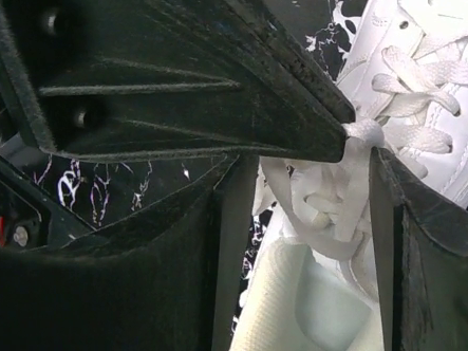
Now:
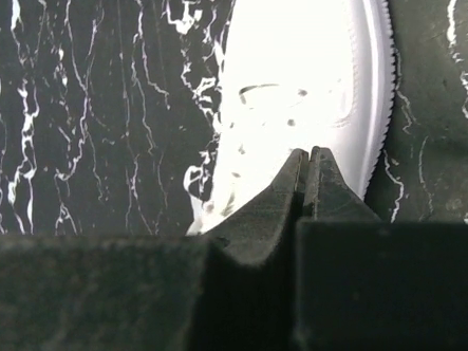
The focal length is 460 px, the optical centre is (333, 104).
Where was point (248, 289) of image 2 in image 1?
on the gripper
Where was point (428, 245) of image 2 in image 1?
on the gripper
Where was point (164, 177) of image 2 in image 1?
hidden
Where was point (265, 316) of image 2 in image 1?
on the gripper
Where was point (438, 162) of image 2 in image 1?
out of view
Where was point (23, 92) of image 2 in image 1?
out of view
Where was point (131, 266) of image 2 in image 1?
on the gripper
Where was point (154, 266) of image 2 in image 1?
on the gripper
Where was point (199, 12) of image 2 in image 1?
out of view
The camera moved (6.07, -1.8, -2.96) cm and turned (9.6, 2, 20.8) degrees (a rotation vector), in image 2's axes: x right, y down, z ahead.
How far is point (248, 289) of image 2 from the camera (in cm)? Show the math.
In image 1: it moves with the camera, so can't triangulate
Depth ≈ 4.7 cm
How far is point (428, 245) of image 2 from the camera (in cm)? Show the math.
In image 1: it moves with the camera, so can't triangulate
Depth ≈ 3.3 cm
